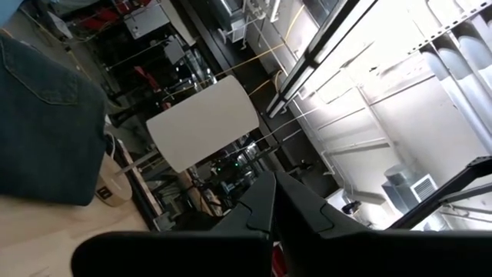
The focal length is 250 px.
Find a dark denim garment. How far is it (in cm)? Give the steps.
Pixel: (51, 101)
Edge pixels: (53, 61), (53, 201)
Apparent size = 201 − 61 = 140 px
Physical size ≈ 22.8 cm
Distance = focal length × physical size / apparent size = 250 × 22.8 / 140 = 40.7 cm
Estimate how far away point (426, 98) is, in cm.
240.8
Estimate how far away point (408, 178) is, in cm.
298.5
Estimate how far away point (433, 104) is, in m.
2.376
